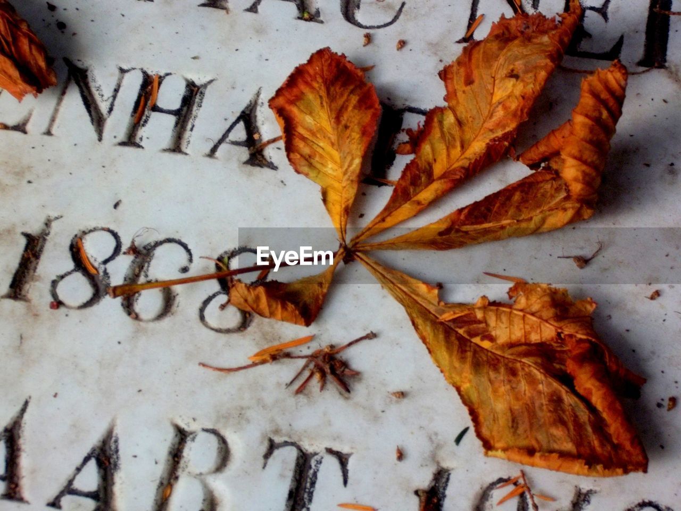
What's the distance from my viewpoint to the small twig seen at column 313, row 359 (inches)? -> around 12.5 inches
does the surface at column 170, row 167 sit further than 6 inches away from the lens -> yes
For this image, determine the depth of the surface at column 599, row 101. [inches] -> around 11.8 inches
